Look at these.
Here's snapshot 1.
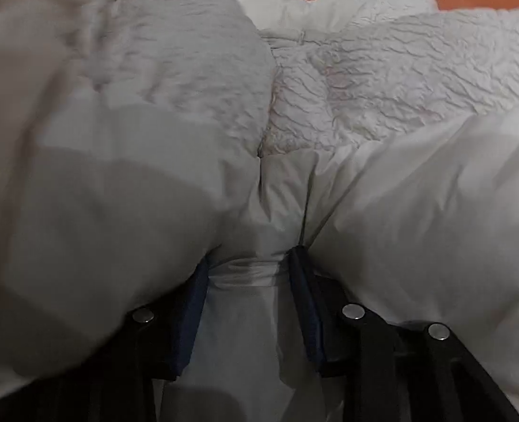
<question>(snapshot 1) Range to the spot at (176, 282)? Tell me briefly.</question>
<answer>About 86mm.</answer>
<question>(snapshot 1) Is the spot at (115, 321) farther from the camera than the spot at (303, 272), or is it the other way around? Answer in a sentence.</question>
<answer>The spot at (303, 272), it's more distant.</answer>
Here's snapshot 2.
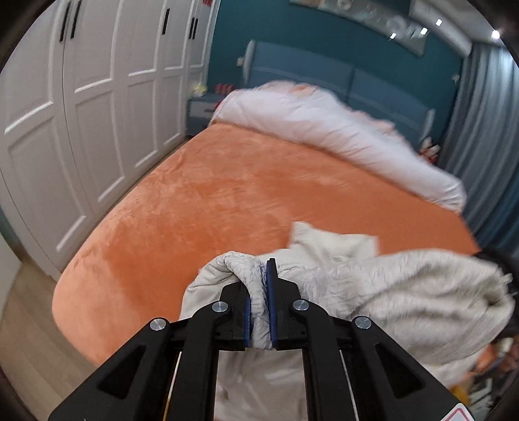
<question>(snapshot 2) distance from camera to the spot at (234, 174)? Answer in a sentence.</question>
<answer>I'd say 635mm.</answer>
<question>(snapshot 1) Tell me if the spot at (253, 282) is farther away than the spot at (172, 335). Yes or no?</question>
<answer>Yes</answer>
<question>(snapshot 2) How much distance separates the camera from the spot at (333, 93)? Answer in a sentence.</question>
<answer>It's 1445mm away.</answer>
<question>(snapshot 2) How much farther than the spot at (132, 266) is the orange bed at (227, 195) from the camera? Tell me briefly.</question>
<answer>About 220mm further away.</answer>
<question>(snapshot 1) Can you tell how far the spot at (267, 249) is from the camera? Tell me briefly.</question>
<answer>106mm.</answer>
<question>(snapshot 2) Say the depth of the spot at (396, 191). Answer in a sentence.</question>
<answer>I'd estimate 840mm.</answer>
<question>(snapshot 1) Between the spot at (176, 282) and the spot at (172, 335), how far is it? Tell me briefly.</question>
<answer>Approximately 20mm.</answer>
